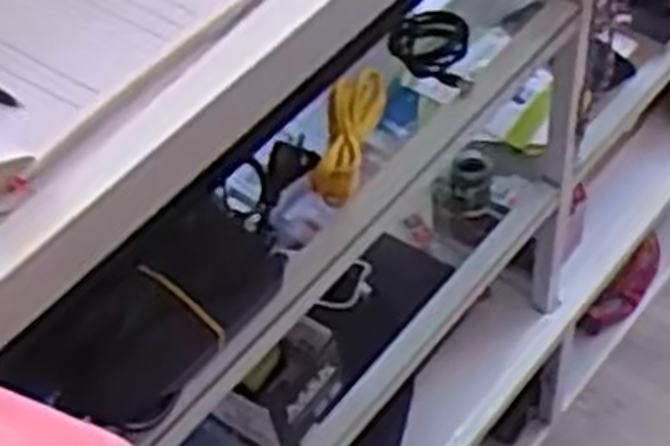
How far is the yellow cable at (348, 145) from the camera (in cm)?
84.2
